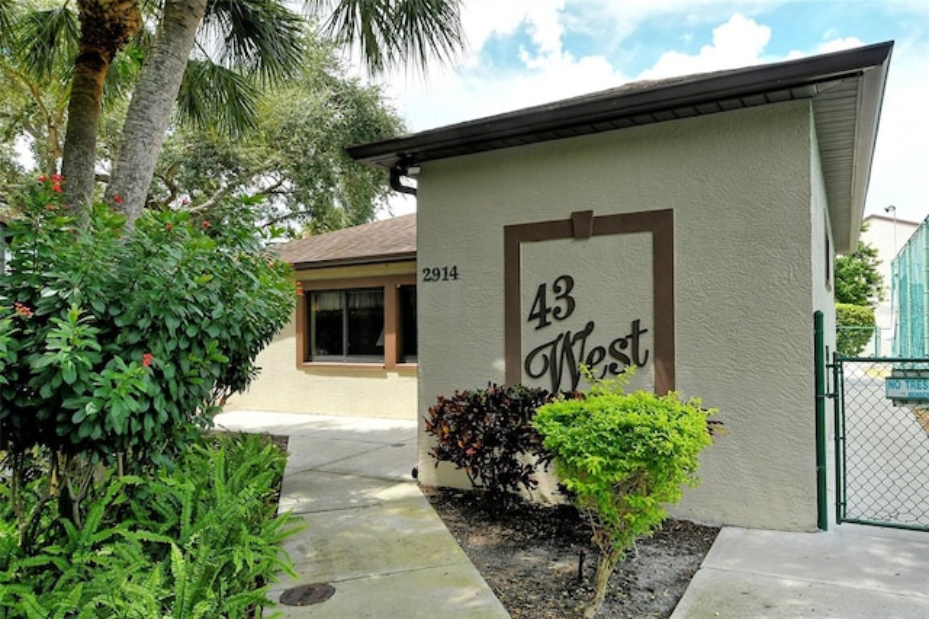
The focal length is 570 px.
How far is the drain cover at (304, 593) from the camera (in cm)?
358.0
